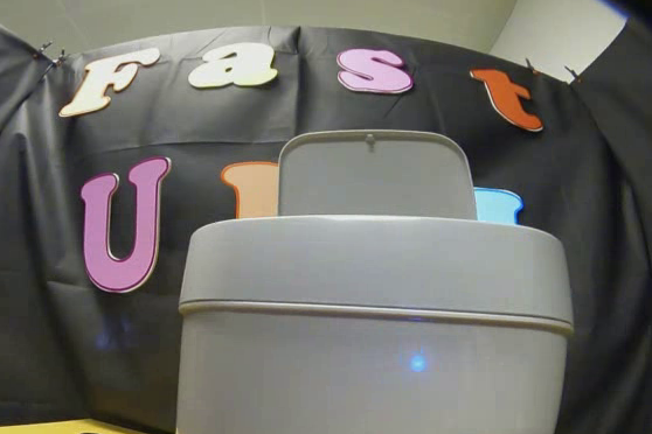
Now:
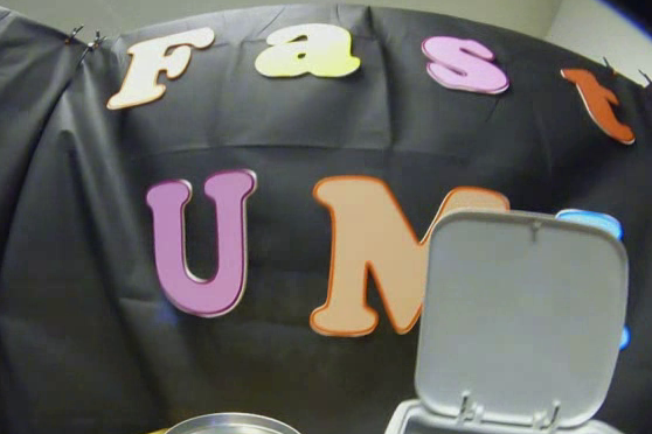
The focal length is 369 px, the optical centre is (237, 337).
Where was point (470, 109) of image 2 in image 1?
[370, 106]
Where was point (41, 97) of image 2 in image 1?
[4, 103]
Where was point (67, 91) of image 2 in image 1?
[27, 101]
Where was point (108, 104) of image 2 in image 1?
[60, 112]
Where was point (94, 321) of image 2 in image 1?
[23, 304]
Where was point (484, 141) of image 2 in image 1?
hidden
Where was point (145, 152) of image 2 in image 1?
[85, 152]
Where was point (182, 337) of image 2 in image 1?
[102, 316]
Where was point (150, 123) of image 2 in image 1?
[93, 127]
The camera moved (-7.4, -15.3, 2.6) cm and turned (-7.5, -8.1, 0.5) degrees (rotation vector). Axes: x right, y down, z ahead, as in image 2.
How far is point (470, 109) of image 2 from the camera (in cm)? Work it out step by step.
In image 1: (370, 106)
Lens distortion: too large to triangulate
Depth by eye ≈ 47.3 cm
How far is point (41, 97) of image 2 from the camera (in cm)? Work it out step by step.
In image 1: (4, 103)
Lens distortion: too large to triangulate
Depth by eye ≈ 67.0 cm
